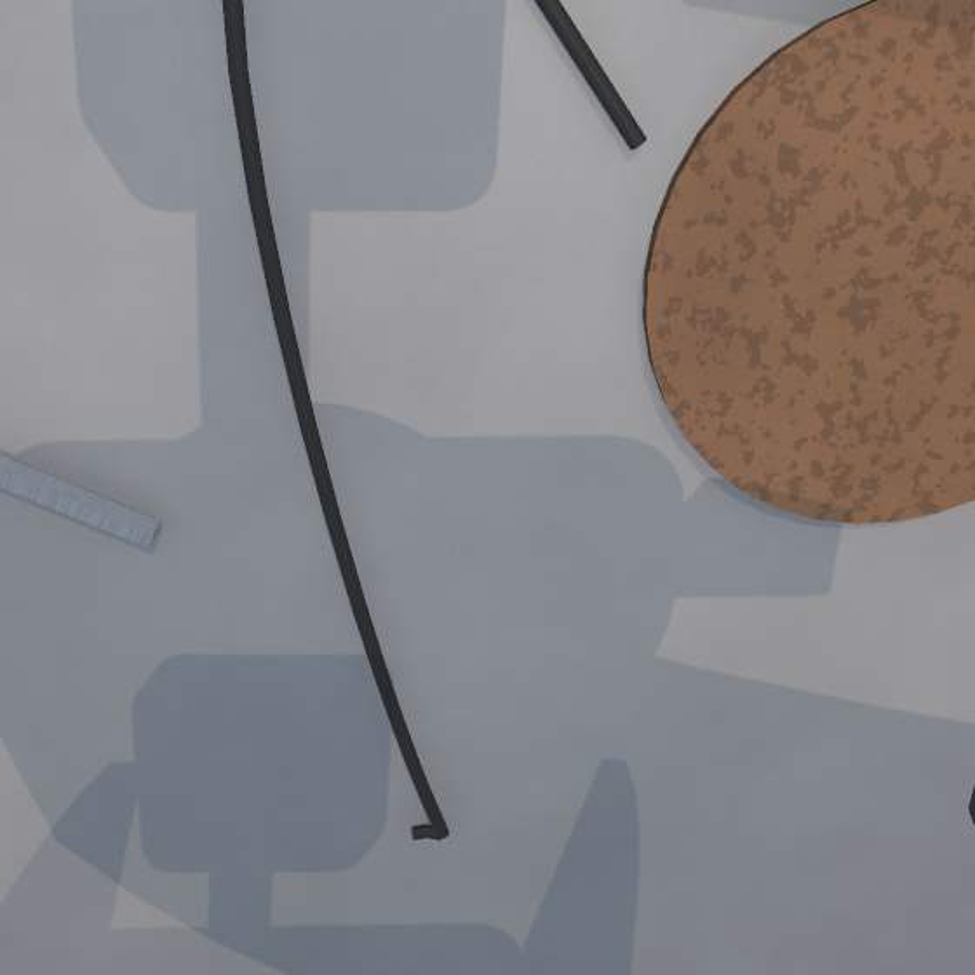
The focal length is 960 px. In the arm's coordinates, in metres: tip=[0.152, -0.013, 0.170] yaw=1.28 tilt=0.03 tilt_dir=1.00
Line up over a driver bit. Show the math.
Driver bit: at (77, 502)
Where the gripper would land: (463, 429)
Error right in the image ≈ -0.079 m
Error up in the image ≈ -0.012 m
Image right, in the arm's axes = (cos(yaw), sin(yaw)) = (cos(1.28), sin(1.28)) = (0.287, 0.958)
Image up, in the arm's axes = (-sin(yaw), cos(yaw)) = (-0.958, 0.287)
Move = error right * image right + error up * image up = -0.079 * (0.287, 0.958) + (-0.012) * (-0.958, 0.287) = (-0.011, -0.079) m
Target = tip + move = (0.152, -0.013) + (-0.011, -0.079) = (0.141, -0.092) m
Length of the move = sqrt((-0.011)^2 + (-0.079)^2) = 0.080 m
Lined up already (within 0.02 m)? 0.080 >= 0.02, so no
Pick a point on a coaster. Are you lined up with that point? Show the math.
Coaster: at (829, 270)
Where the gripper would land: (463, 429)
Error right in the image ≈ 0.069 m
Error up in the image ≈ 0.033 m
Image right, in the arm's axes = (cos(yaw), sin(yaw)) = (cos(1.28), sin(1.28)) = (0.287, 0.958)
Image up, in the arm's axes = (-sin(yaw), cos(yaw)) = (-0.958, 0.287)
Move = error right * image right + error up * image up = 0.069 * (0.287, 0.958) + 0.033 * (-0.958, 0.287) = (-0.012, 0.076) m
Target = tip + move = (0.152, -0.013) + (-0.012, 0.076) = (0.140, 0.063) m
Length of the move = sqrt((-0.012)^2 + 0.076^2) = 0.077 m
Lined up (within 0.02 m)? 0.077 >= 0.02, so no
